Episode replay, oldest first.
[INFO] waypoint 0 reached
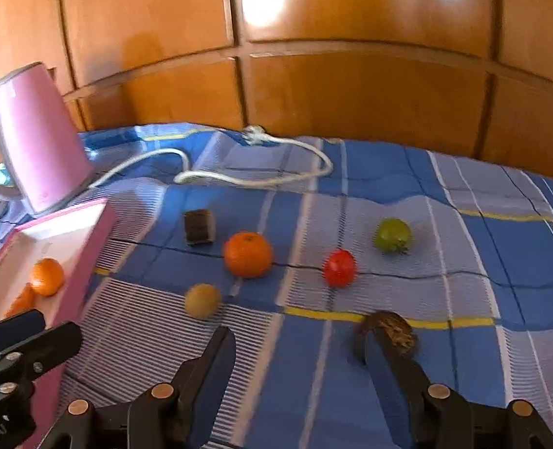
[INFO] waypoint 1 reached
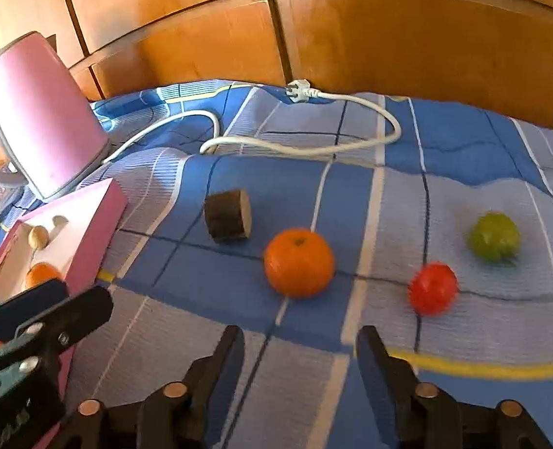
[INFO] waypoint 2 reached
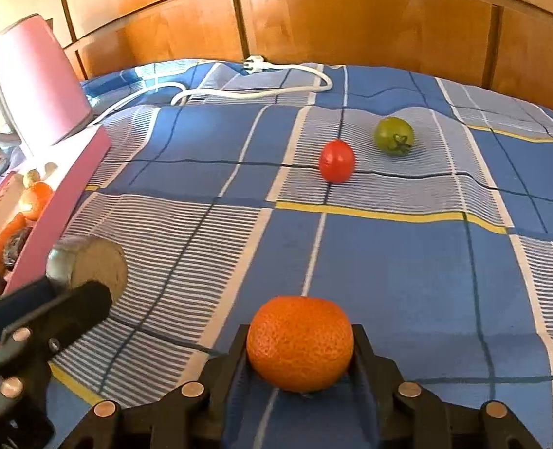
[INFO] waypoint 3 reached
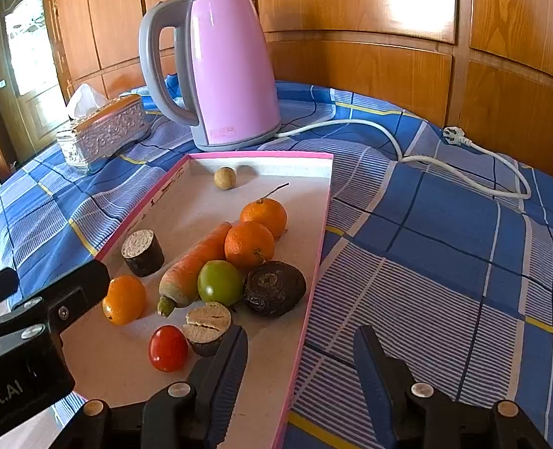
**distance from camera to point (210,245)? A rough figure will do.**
23 cm

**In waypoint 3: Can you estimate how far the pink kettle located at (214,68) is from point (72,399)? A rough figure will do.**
39 cm

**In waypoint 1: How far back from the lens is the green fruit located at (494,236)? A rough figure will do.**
14 cm

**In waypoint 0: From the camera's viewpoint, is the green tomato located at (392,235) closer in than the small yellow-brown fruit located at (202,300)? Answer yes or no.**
no

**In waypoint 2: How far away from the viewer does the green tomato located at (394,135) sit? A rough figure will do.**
21 cm

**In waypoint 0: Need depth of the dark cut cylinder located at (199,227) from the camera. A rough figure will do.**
27 cm

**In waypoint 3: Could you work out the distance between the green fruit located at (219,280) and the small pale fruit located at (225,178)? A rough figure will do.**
16 cm

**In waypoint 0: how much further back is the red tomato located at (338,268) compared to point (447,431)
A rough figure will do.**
17 cm

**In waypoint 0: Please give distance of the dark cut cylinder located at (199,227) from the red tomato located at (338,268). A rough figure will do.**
13 cm

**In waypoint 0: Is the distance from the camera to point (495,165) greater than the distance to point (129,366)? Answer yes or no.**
yes

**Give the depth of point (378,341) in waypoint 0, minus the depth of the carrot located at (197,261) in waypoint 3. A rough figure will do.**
-12 cm

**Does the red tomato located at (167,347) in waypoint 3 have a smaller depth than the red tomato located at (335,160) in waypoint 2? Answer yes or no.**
yes

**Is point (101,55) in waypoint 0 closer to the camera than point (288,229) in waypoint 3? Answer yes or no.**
no

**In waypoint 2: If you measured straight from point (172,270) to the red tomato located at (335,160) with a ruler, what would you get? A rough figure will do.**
13 cm

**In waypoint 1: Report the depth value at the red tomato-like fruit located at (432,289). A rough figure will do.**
13 cm

